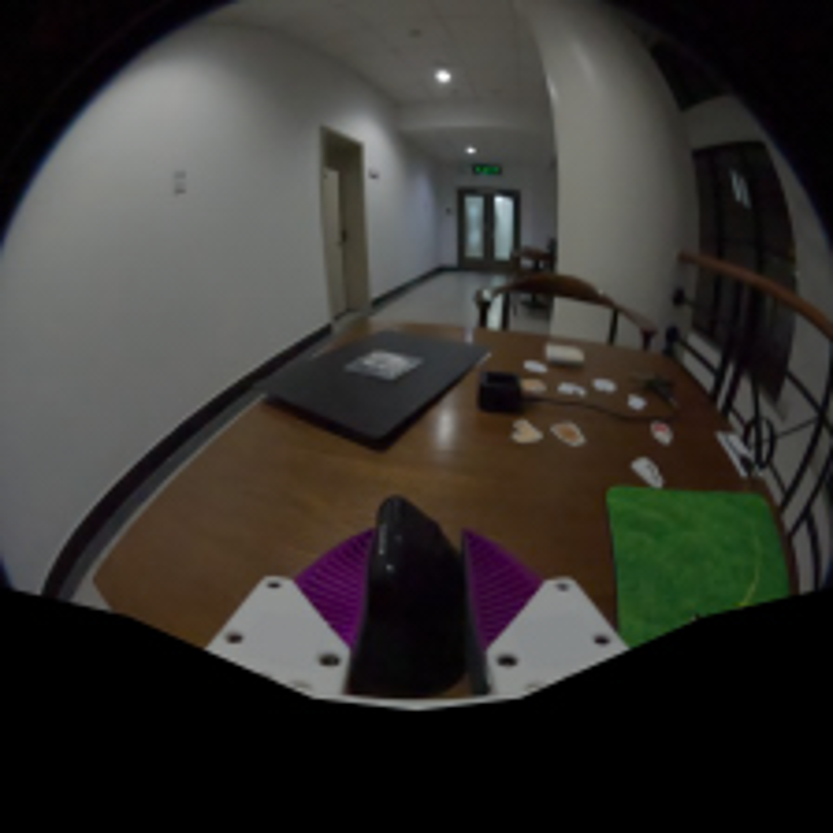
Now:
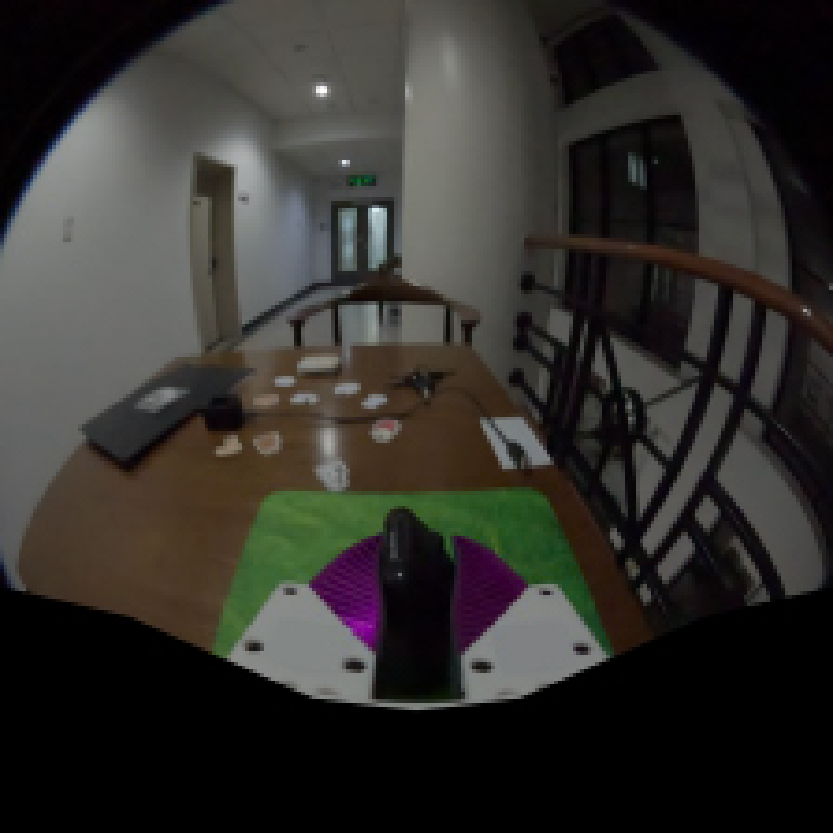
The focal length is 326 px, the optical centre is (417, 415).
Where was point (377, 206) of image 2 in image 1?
[503, 196]
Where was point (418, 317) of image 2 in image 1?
[578, 316]
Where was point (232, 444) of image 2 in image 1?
[528, 430]
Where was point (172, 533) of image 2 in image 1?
[511, 536]
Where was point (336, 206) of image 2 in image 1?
[462, 192]
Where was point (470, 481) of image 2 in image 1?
[730, 485]
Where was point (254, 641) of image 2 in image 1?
on the gripper
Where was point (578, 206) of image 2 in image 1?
[696, 219]
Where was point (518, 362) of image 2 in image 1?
hidden
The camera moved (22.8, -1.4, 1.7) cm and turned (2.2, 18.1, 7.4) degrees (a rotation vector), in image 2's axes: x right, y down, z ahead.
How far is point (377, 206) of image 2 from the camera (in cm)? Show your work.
Same point in image 1: (503, 196)
Lens distortion: too large to triangulate
Depth ≈ 531.6 cm
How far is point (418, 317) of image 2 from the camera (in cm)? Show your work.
Same point in image 1: (578, 316)
Lens distortion: too large to triangulate
Depth ≈ 171.0 cm
